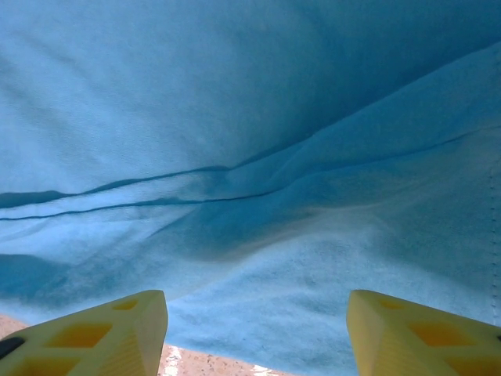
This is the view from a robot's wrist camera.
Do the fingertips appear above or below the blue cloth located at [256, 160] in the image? below
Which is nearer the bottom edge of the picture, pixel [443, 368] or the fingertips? pixel [443, 368]
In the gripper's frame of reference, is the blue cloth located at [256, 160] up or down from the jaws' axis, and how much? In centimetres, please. 3.1 centimetres up
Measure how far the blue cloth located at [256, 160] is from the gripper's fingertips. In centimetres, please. 5.3 centimetres
